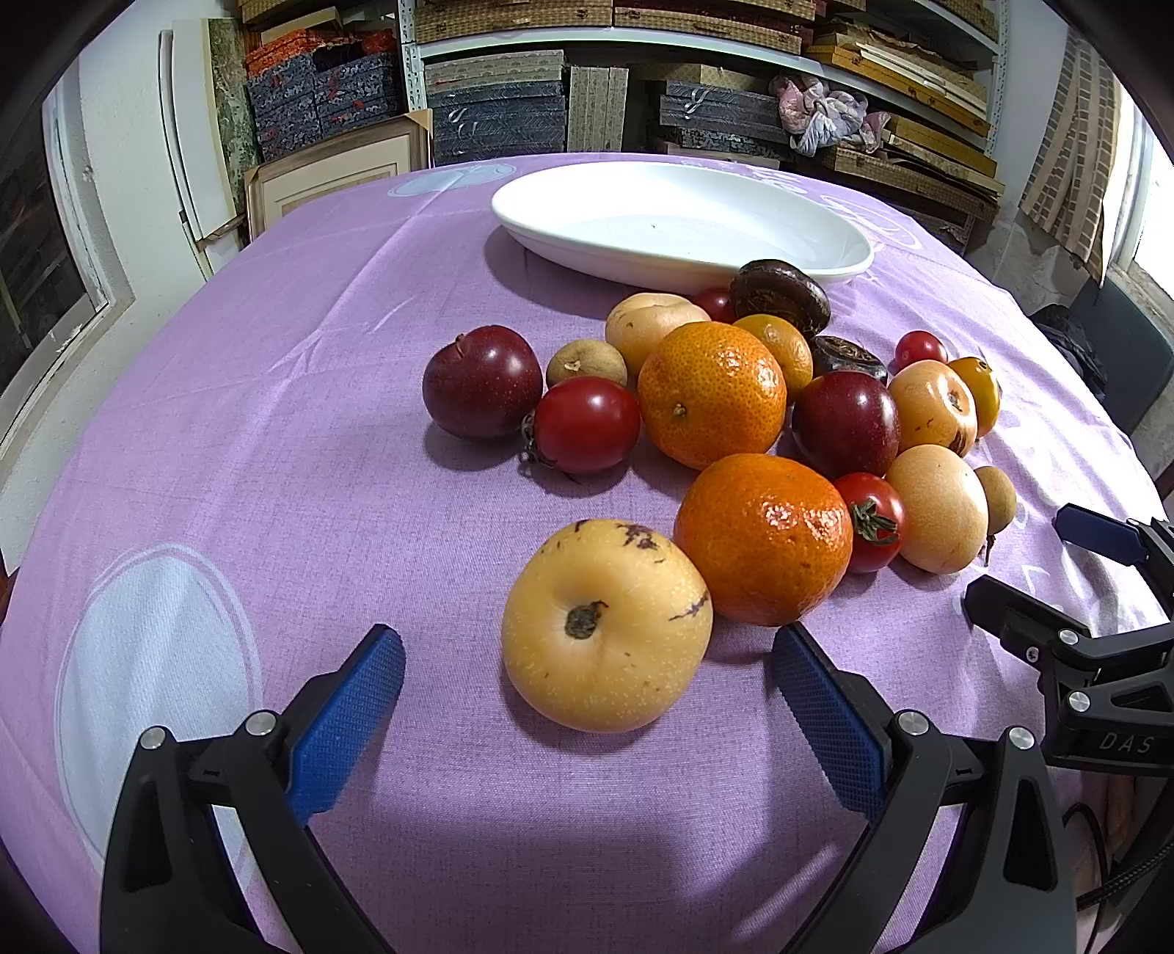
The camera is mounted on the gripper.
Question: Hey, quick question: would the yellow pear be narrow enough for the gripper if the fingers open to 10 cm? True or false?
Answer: true

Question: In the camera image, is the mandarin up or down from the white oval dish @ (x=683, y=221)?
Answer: down

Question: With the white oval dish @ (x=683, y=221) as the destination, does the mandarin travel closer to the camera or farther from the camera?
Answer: farther

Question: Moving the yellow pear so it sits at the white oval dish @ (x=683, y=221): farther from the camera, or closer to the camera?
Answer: farther

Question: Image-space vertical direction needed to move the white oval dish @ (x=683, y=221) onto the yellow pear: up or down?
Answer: down

